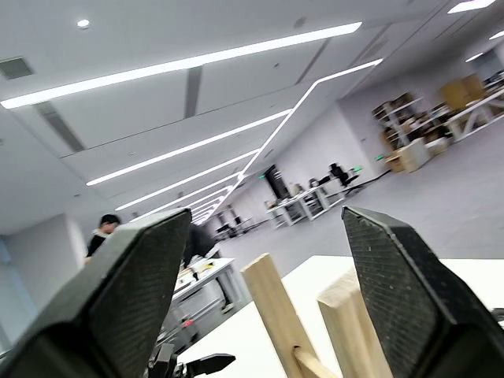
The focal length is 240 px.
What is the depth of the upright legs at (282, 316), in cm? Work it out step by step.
Real span ≈ 3.6 cm
Endpoints: (263, 325), (295, 310)
Span in the image = √((295 − 263)² + (325 − 310)²) = 35 px
Distance from the camera = focal length × real span / span in the image = 240 × 3.6 / 35 = 24.7 cm
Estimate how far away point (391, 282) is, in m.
0.068
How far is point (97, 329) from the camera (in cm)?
5.1
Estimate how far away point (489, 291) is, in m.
0.362
